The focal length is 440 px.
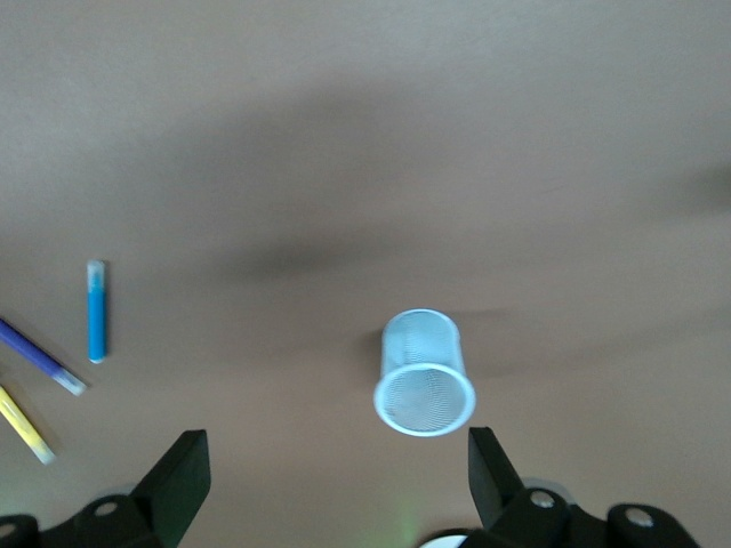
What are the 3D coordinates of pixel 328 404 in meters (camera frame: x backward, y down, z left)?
(-0.543, 0.159, 0.049)

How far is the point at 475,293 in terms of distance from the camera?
18.24 inches

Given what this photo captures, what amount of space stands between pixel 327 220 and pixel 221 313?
6.54 inches

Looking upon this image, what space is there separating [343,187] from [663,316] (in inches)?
14.22

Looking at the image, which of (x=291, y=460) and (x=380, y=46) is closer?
(x=380, y=46)

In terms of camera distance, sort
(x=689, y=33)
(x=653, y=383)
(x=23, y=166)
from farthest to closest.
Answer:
(x=653, y=383)
(x=23, y=166)
(x=689, y=33)

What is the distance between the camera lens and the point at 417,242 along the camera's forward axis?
0.442 m

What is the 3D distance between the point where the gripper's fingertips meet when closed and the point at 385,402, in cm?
27.1

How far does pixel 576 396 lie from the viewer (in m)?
0.516

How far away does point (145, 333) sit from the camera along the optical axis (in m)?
0.511

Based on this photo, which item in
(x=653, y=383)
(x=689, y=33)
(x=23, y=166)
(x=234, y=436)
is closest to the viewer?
(x=689, y=33)

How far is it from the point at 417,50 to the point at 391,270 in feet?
0.668

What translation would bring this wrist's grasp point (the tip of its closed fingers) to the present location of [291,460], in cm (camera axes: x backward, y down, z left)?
(-42.8, 18.9, 9.2)

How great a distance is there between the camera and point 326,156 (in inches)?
16.07

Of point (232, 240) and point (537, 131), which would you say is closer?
point (537, 131)

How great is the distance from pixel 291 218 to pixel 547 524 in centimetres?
37.7

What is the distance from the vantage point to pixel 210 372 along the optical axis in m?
0.531

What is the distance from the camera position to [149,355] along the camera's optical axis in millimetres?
524

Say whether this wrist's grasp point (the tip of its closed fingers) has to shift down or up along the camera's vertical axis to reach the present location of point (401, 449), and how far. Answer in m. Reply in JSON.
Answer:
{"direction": "down", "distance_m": 0.165}

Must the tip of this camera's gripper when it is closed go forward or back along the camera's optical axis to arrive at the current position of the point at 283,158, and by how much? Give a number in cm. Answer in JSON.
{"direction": "forward", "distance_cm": 24.7}

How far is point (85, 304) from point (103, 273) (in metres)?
0.053

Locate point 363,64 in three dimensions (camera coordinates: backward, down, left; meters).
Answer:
(-0.371, -0.178, 0.004)

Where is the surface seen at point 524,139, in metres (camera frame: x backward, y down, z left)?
(-0.392, -0.121, -0.139)

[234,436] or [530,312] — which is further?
[234,436]

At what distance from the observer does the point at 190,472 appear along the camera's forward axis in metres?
0.134

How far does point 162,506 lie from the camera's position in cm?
11.6

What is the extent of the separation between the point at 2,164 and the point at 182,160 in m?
0.181
